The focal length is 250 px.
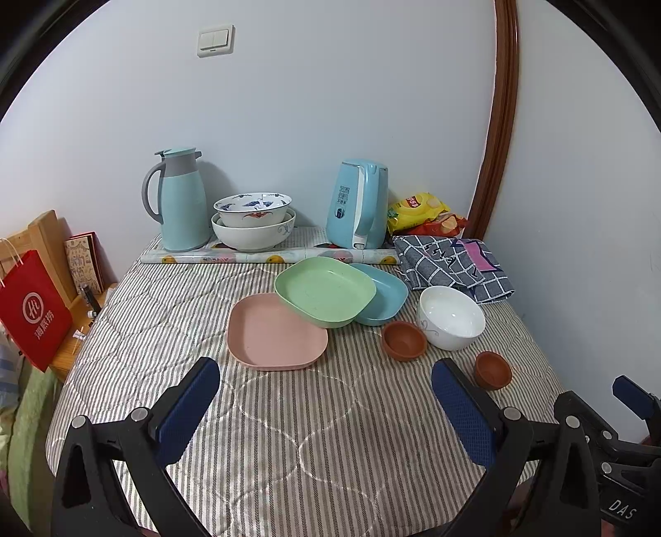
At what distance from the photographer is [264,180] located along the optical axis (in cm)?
61.0

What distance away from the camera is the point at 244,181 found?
0.601 meters

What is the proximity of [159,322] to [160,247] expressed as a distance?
28.4cm

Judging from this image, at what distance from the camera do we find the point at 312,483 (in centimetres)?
21.7

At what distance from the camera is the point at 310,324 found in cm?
38.8

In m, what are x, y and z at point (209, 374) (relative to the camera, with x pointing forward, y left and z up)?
(0.096, 0.050, -0.038)

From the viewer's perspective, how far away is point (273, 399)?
11.74 inches

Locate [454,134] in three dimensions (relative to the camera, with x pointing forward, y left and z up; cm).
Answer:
(58.0, -37.5, 44.8)

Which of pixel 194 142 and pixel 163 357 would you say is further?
pixel 194 142

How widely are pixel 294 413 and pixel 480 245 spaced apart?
58.4 centimetres

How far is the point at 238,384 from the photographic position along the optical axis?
12.11 inches

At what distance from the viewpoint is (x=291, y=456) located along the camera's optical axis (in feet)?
0.788

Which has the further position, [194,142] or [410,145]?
[410,145]

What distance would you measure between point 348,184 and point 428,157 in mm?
303

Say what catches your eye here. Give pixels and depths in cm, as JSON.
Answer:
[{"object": "pale blue thermos jug", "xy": [181, 203], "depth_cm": 47.8}, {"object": "pink plate", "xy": [275, 332], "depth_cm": 38.2}, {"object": "green plate", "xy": [324, 291], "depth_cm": 42.0}, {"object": "blue kettle", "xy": [358, 204], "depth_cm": 52.0}, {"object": "folded checked cloth", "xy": [452, 264], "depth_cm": 52.3}, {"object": "blue plate", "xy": [386, 295], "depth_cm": 47.0}]

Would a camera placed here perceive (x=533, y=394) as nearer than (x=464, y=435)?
No

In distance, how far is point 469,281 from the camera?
19.59 inches

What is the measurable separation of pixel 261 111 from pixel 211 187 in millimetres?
239
